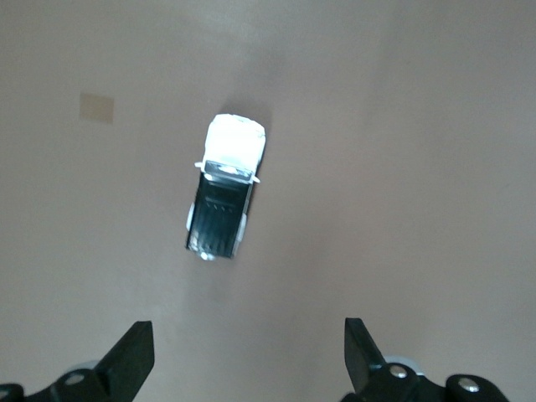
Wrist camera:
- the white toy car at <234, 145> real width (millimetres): 46
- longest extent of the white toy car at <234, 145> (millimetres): 135
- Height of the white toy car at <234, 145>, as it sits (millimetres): 39
